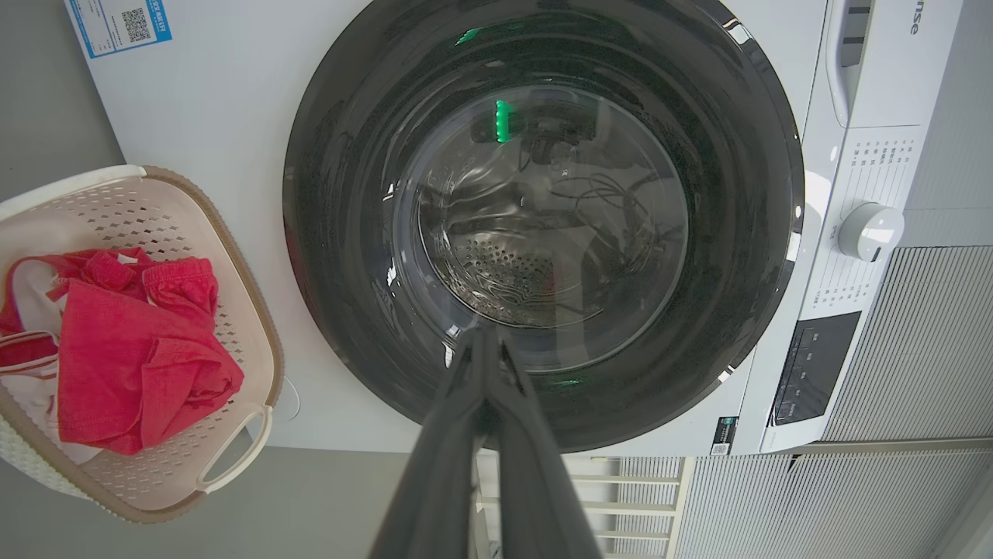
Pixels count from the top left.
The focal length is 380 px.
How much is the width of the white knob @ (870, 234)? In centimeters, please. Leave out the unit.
5
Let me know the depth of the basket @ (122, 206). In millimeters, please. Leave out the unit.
332
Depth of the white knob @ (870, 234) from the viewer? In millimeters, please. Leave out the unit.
318
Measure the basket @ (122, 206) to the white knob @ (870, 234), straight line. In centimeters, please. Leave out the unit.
67
